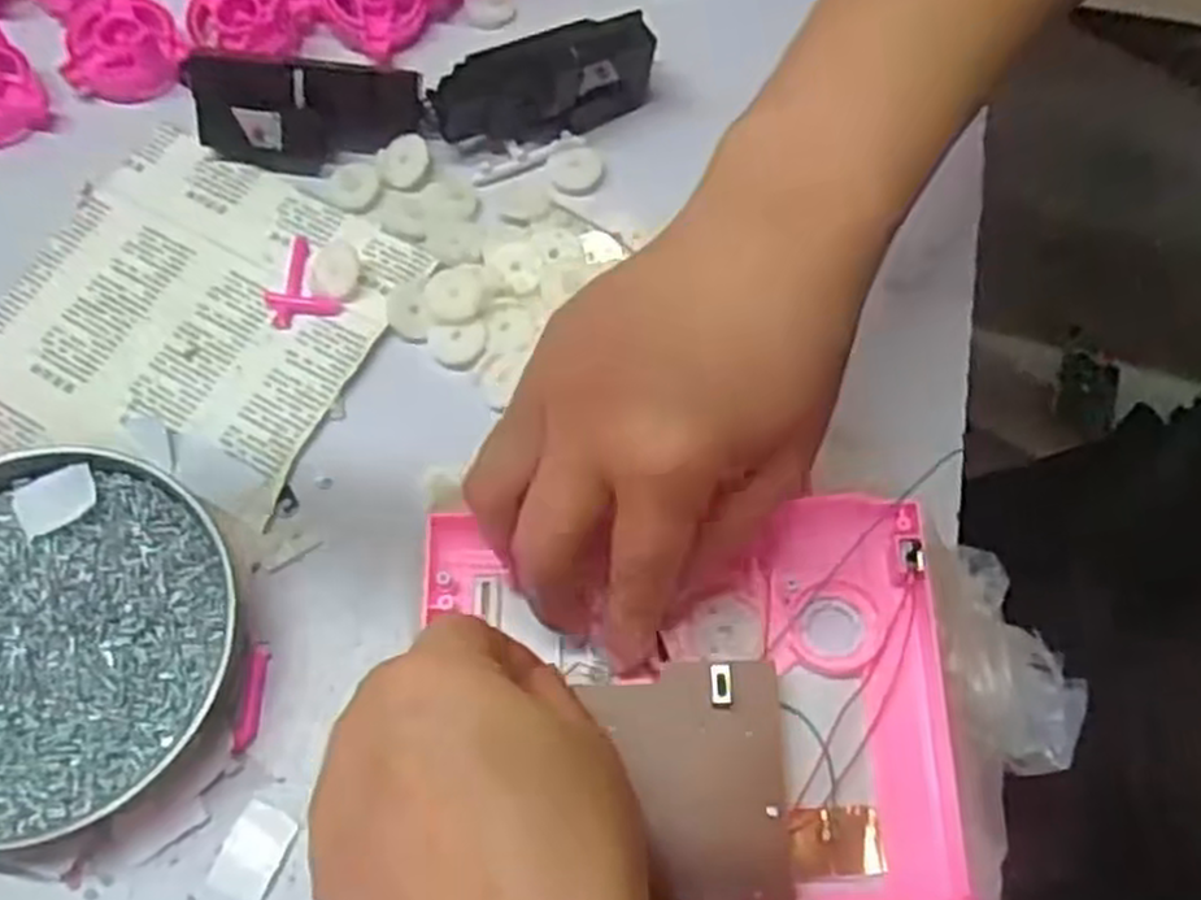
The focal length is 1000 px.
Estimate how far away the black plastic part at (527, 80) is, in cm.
42.7
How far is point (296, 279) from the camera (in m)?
0.407
